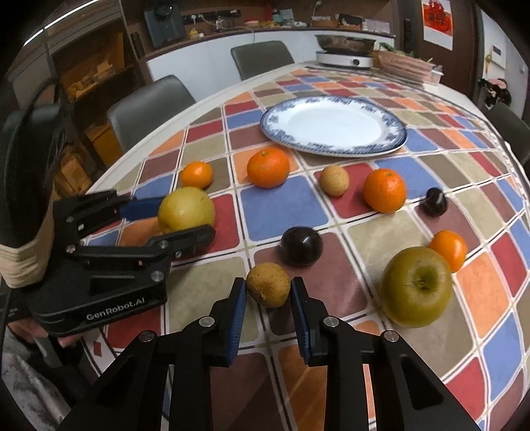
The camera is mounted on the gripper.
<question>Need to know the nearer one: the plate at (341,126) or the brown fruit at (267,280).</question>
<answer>The brown fruit</answer>
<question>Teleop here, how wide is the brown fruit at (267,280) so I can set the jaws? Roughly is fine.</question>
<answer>Approx. 1 in</answer>
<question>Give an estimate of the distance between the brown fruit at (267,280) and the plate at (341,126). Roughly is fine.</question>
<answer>Approx. 10 in</answer>
